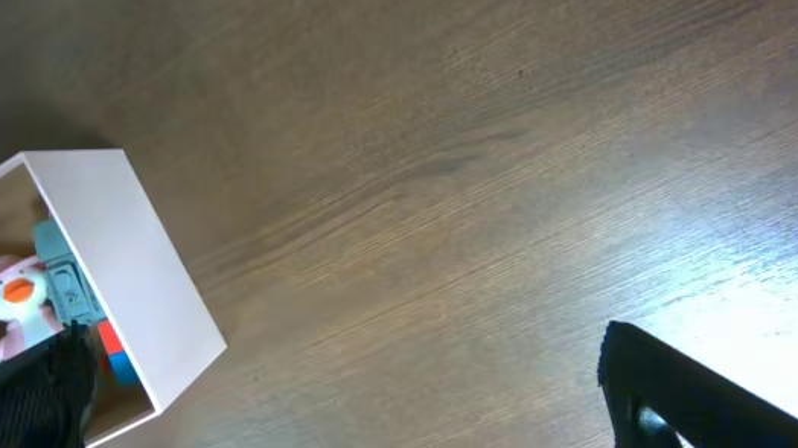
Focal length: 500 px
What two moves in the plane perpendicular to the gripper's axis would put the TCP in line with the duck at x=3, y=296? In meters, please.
Go 0.261 m to the left and 0.176 m down.

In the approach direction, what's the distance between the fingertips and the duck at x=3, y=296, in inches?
Approx. 9.2 in.

